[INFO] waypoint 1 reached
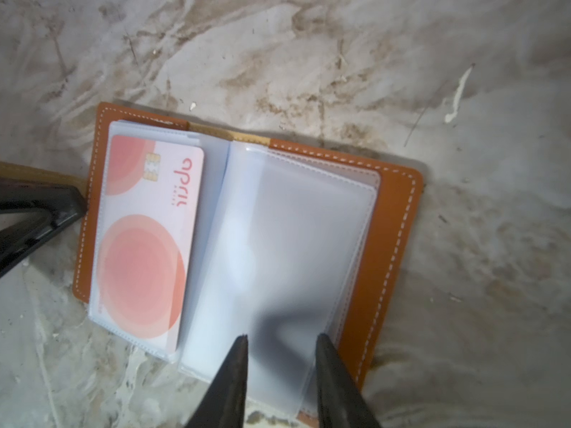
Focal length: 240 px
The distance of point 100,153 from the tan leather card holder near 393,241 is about 151 millimeters.
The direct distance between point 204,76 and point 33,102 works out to 125 millimeters.
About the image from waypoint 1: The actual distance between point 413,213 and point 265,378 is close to 86 millimeters.
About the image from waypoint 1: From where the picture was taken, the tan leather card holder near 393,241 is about 88 millimeters away.
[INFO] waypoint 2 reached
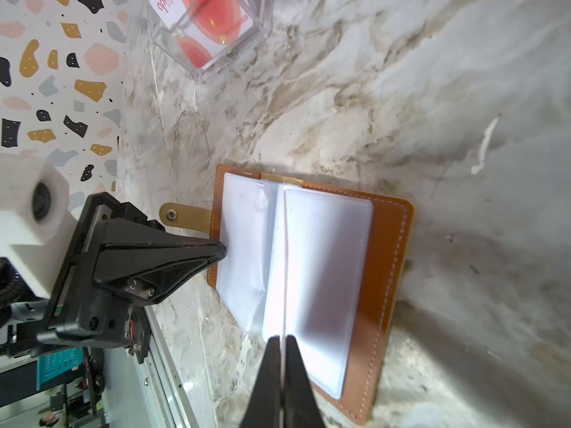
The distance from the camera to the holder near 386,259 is 104 millimeters.
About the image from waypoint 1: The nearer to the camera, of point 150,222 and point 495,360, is point 495,360.
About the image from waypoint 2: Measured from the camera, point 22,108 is 461 millimeters away.
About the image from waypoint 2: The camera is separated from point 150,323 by 364 millimeters.
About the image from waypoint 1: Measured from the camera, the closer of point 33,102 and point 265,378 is point 265,378.
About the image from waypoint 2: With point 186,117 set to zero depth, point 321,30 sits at -130 millimeters.
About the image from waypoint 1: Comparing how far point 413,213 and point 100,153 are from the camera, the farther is point 100,153.
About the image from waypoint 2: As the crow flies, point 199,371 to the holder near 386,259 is 234 millimeters.
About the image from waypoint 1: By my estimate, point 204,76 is 112 millimeters from the camera.
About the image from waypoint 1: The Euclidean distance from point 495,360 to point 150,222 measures 141 millimeters.
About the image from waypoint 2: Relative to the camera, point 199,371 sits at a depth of 245 millimeters.
